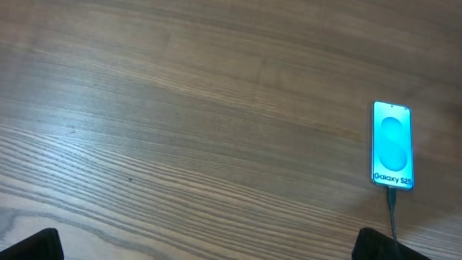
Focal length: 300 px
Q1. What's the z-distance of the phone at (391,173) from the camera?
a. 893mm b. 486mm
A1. b

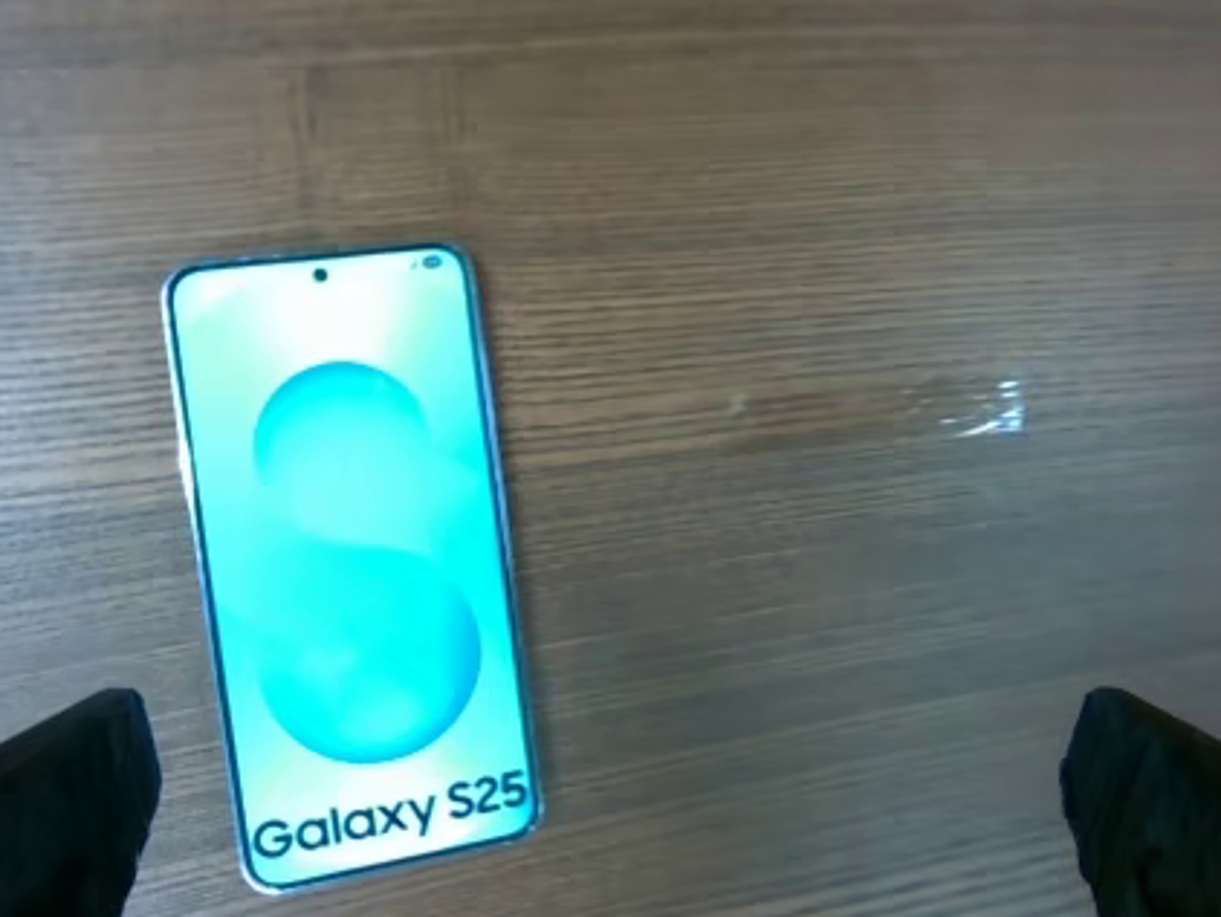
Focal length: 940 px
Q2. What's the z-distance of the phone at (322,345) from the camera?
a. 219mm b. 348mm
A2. a

